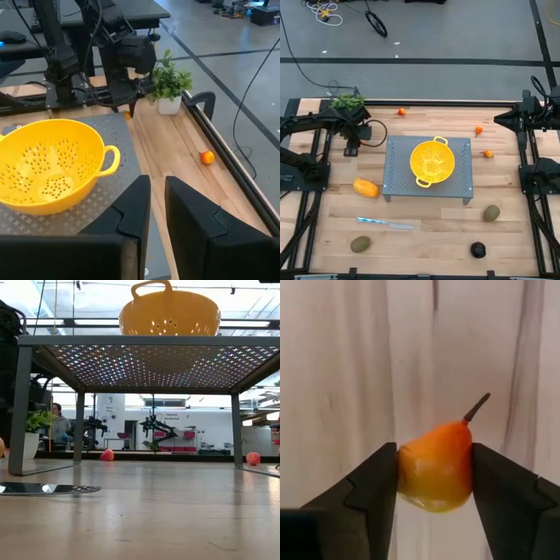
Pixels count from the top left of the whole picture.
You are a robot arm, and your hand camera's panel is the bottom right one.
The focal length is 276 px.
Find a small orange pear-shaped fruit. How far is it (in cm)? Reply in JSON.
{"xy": [435, 470], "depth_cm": 9.2}
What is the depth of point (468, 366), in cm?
12.6
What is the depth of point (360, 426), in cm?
14.0
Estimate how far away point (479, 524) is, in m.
0.145
